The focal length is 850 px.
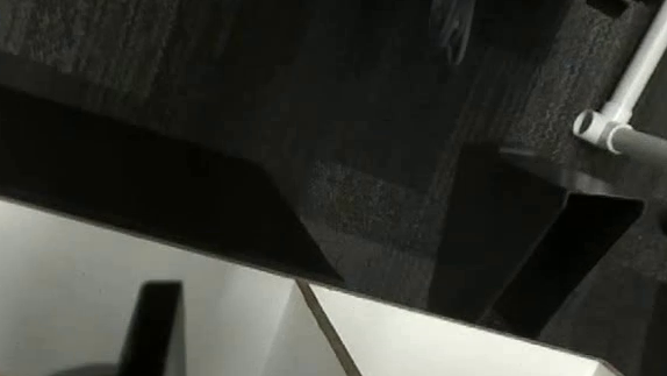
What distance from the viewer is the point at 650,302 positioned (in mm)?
1385

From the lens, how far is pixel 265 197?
0.975m

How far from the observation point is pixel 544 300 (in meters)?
1.119

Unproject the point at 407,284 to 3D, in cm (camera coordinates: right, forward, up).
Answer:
(10.8, 126.6, -14.4)

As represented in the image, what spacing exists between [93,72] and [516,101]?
0.583m

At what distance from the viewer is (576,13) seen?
1230mm

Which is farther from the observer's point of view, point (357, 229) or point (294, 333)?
point (357, 229)

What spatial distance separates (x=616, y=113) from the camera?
1.236 m

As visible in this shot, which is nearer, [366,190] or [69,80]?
[69,80]

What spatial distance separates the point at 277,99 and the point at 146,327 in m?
1.038

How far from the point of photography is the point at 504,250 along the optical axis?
3.555 ft

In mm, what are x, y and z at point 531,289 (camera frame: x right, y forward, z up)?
(259, 1141, -135)

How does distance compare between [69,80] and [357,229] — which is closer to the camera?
[69,80]

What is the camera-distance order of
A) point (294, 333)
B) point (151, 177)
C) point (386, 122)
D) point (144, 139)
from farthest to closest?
1. point (386, 122)
2. point (144, 139)
3. point (151, 177)
4. point (294, 333)

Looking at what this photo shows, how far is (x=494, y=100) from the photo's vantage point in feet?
4.034

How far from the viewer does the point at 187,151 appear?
1082mm

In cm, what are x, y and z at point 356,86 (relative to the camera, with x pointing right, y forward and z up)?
(2.9, 118.0, 13.6)

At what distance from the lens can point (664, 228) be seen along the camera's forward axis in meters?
1.347

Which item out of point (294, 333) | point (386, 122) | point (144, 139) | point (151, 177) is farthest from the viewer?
point (386, 122)

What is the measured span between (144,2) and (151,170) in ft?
0.949

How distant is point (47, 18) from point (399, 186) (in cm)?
52.4

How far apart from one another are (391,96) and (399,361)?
0.532 metres
